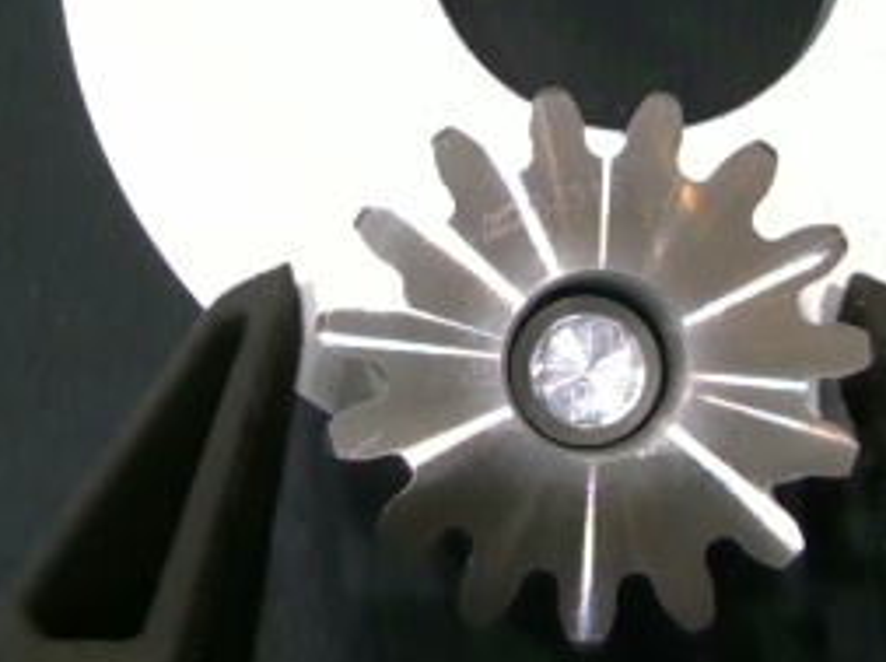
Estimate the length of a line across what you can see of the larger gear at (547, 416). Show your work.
True size ≈ 4.3 cm
Endpoints: (420, 544), (759, 205)
Size in the image = sqrt((759 - 420)^2 + (544 - 205)^2) = 479 px
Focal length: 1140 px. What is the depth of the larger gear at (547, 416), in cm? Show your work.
Distance from the camera = focal length * true size / size in the image = 1140 * 4.3 / 479 = 10.2 cm
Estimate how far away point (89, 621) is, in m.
0.08
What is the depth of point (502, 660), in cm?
14.3
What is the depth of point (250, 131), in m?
0.14
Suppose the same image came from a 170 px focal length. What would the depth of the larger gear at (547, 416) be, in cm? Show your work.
Distance from the camera = focal length * true size / size in the image = 170 * 4.3 / 479 = 1.5 cm
